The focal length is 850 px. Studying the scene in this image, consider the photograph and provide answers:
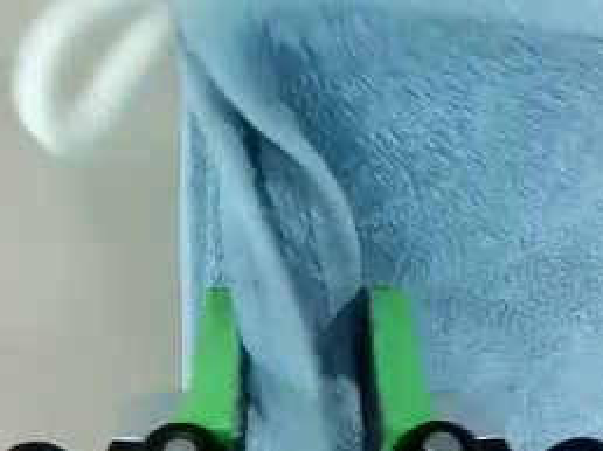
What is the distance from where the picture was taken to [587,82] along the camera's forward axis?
0.154m

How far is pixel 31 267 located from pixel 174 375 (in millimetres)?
49

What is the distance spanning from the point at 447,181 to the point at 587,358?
65mm

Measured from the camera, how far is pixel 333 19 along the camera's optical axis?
0.145m

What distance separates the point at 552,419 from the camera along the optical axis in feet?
0.673

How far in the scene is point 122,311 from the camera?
0.218 metres

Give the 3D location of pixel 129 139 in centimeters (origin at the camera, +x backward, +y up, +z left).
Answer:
(-18.9, 1.9, 3.9)

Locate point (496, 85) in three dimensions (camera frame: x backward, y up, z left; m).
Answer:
(-0.153, 0.026, -0.036)

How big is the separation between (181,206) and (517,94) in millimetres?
81

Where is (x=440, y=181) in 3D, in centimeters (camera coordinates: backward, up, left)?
(-16.5, 0.8, -2.7)

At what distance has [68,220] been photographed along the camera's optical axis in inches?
7.97

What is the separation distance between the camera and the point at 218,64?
0.473 feet

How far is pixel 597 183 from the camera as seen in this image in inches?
6.59

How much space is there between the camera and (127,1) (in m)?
0.169

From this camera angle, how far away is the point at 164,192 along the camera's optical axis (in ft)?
0.646
